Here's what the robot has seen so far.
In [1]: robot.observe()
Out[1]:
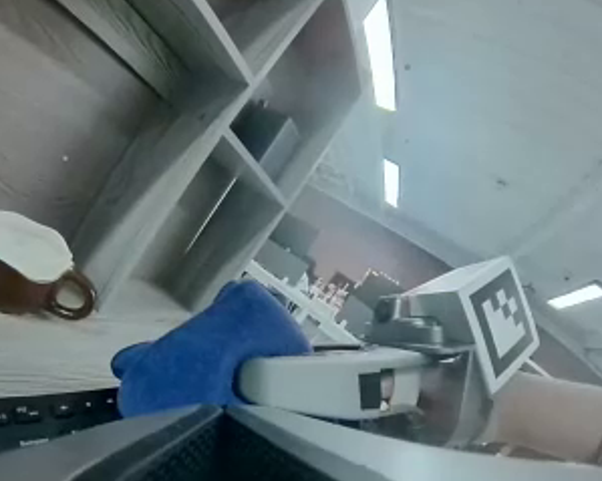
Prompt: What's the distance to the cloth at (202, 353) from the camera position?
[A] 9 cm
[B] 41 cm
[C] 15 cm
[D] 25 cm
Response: C

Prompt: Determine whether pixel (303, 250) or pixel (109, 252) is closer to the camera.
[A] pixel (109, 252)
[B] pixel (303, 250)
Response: A

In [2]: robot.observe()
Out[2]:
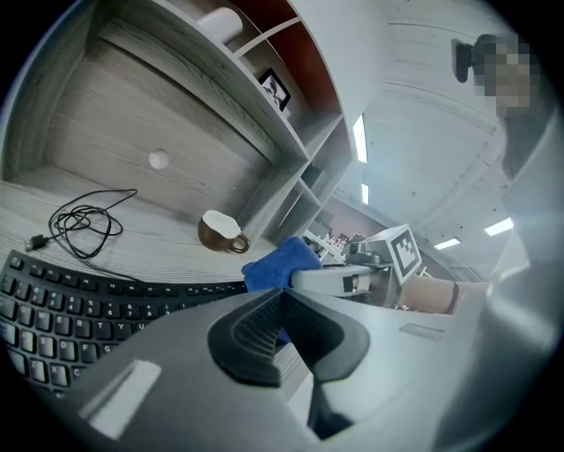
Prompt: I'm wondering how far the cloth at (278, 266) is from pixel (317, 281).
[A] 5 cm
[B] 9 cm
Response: A

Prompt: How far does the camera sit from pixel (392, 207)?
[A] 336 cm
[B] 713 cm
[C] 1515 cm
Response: A

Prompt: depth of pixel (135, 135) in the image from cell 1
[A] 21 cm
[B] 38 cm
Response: B

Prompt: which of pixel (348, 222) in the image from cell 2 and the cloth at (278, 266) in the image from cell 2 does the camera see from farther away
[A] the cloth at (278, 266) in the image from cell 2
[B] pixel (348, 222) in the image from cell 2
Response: B

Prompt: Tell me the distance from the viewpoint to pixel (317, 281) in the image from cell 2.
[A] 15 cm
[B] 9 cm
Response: A

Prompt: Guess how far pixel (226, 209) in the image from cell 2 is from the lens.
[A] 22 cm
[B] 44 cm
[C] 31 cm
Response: B

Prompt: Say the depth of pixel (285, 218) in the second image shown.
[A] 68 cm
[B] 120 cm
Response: A

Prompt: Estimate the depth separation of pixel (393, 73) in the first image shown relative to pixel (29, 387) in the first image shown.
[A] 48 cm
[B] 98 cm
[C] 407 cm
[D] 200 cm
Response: D

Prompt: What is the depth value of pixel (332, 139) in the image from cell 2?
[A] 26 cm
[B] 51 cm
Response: B

